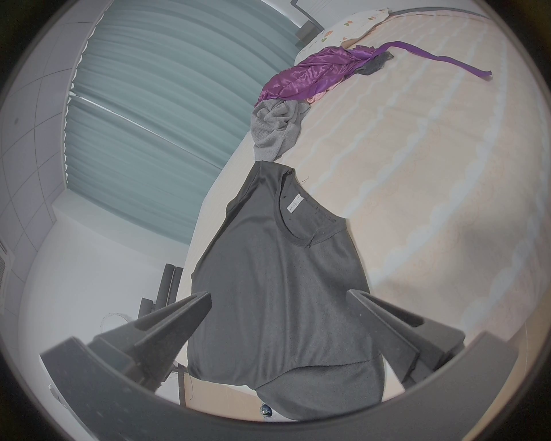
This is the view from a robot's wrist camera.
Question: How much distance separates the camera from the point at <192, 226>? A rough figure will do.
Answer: 2.28 metres

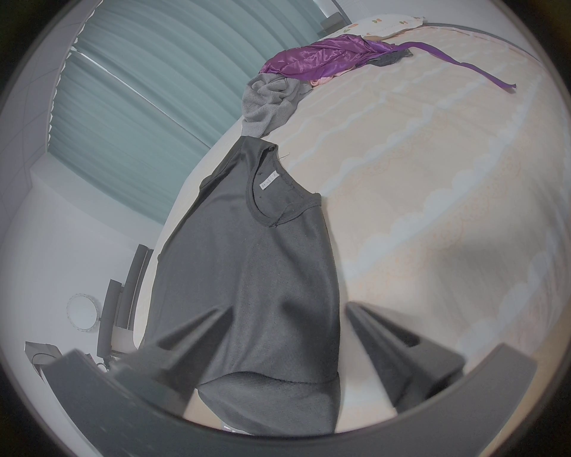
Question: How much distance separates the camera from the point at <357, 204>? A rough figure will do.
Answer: 0.12 metres

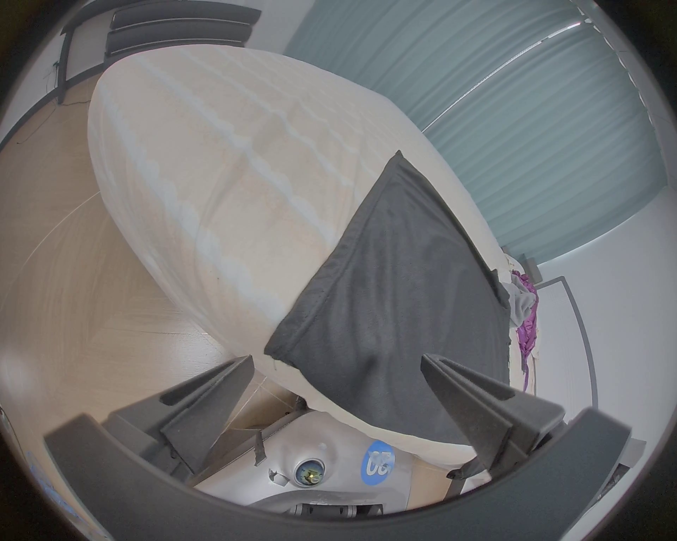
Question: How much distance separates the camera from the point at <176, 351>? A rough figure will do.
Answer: 0.33 metres

